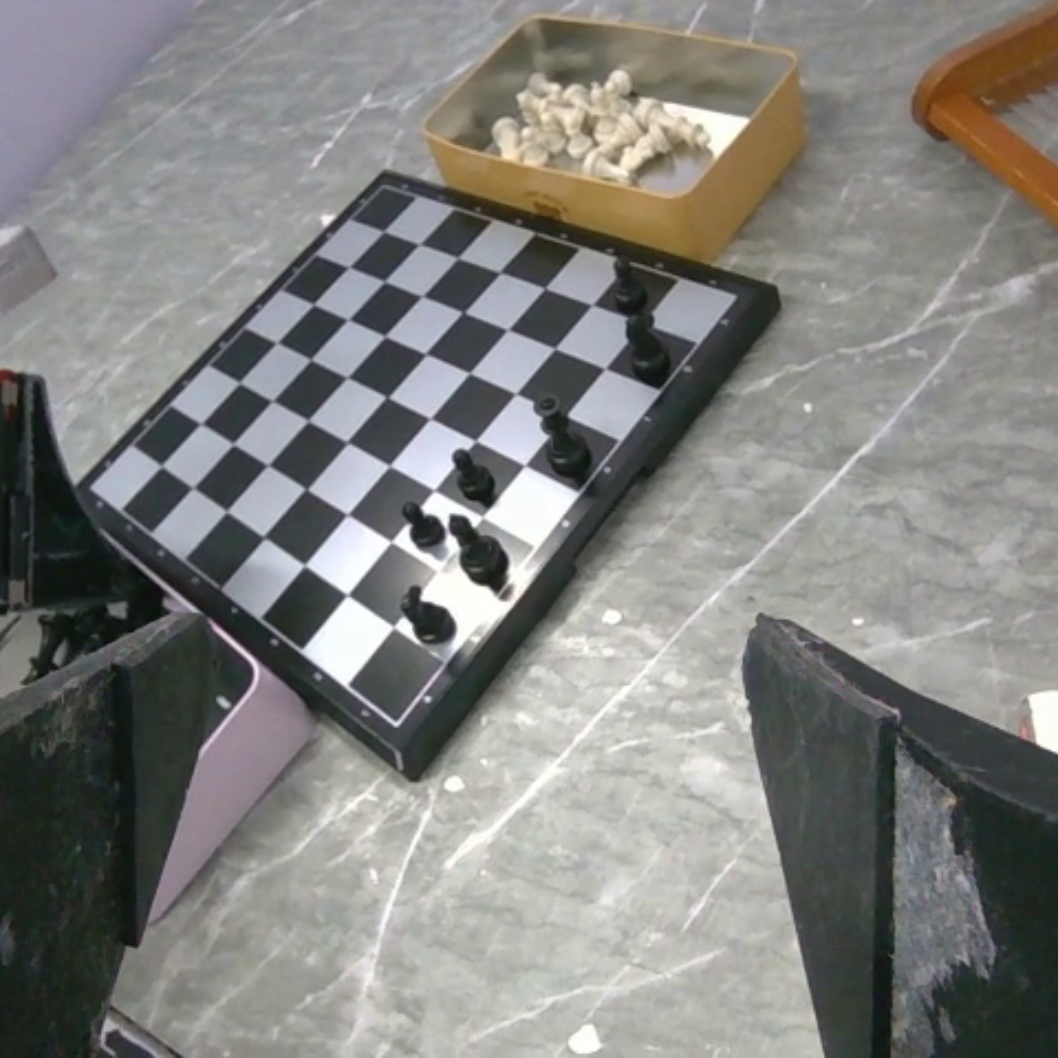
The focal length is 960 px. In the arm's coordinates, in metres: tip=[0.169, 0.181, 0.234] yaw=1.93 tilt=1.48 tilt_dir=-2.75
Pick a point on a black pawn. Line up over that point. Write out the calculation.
Black pawn: at (435, 627)
Spot straight below the gripper: (704, 938)
Error right in the image ≈ -0.094 m
Error up in the image ≈ 0.122 m
Image right, in the arm's axes = (cos(yaw), sin(yaw)) = (cos(1.93), sin(1.93)) = (-0.352, 0.936)
Image up, in the arm's axes = (-sin(yaw), cos(yaw)) = (-0.936, -0.352)
Move = error right × image right + error up × image up = -0.094 × (-0.352, 0.936) + 0.122 × (-0.936, -0.352) = (-0.081, -0.131) m
Goal = tip + move = (0.169, 0.181) + (-0.081, -0.131) = (0.088, 0.050) m
Distance to move = √((-0.081)² + (-0.131)²) = 0.154 m
Lined up before moving (within 0.02 m)? 0.154 ≥ 0.02, so no
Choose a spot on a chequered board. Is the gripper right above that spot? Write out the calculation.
Chequered board: at (439, 318)
Spot straight below the gripper: (704, 938)
Error right in the image ≈ -0.104 m
Error up in the image ≈ 0.312 m
Image right, in the arm's axes = (cos(yaw), sin(yaw)) = (cos(1.93), sin(1.93)) = (-0.352, 0.936)
Image up, in the arm's axes = (-sin(yaw), cos(yaw)) = (-0.936, -0.352)
Move = error right × image right + error up × image up = -0.104 × (-0.352, 0.936) + 0.312 × (-0.936, -0.352) = (-0.255, -0.207) m
Goal = tip + move = (0.169, 0.181) + (-0.255, -0.207) = (-0.086, -0.026) m
Distance to move = √((-0.255)² + (-0.207)²) = 0.328 m
Lined up (within 0.02 m)? 0.328 ≥ 0.02, so no
